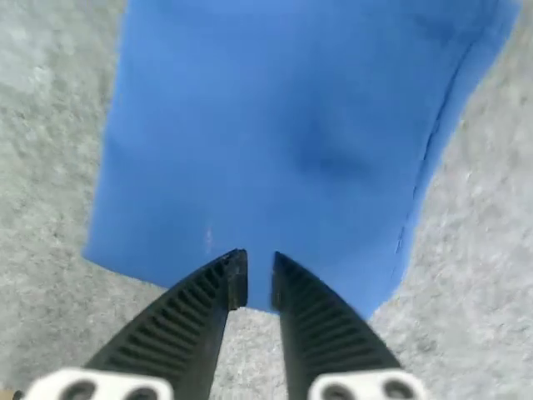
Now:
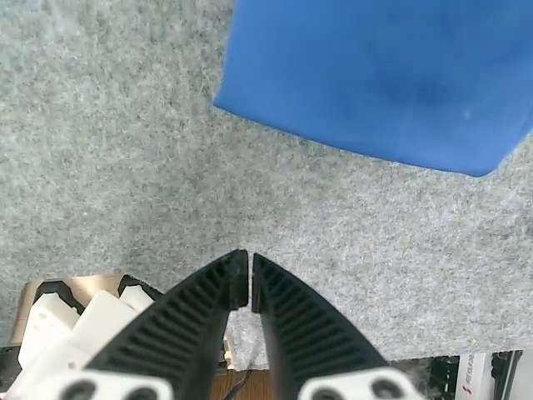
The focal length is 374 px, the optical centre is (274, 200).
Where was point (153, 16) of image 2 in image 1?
[35, 157]
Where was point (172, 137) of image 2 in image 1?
[59, 264]
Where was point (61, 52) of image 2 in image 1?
out of view
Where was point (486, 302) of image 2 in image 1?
out of view
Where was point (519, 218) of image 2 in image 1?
[409, 337]
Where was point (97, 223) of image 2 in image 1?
out of view
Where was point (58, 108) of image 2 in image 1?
out of view
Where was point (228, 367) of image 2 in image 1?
out of view
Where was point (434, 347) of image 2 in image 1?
out of view
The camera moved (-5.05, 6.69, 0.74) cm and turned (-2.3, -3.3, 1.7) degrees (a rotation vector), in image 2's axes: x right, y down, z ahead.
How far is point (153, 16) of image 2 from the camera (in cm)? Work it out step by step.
Match in image 1: (35, 157)
Lens distortion: small
With the camera's turn undone = (35, 157) rotated by (2.3, 3.3, -1.7) degrees = (62, 150)
Disparity in y = 150 − 16 = 134 px
Pixels from centre = 150 − 200 = -50 px
Depth = (focal length × move down − pixels from centre × move ahead) / disparity = (374 × 6.69 − (-50) × 0.74) / 134 = (2502.06 − (-37)) / 134 = 2539.06 / 134 = 18.9 cm
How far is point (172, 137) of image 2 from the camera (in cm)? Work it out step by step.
Match in image 1: (59, 264)
Lens distortion: small
With the camera's turn undone = (59, 264) rotated by (2.3, 3.3, -1.7) degrees = (90, 253)
Disparity in y = 253 − 137 = 116 px
Pixels from centre = 253 − 200 = 53 px
Depth = (focal length × move down − pixels from centre × move ahead) / disparity = (374 × 6.69 − 53 × 0.74) / 116 = (2502.06 − 39.22) / 116 = 2462.84 / 116 = 21.2 cm
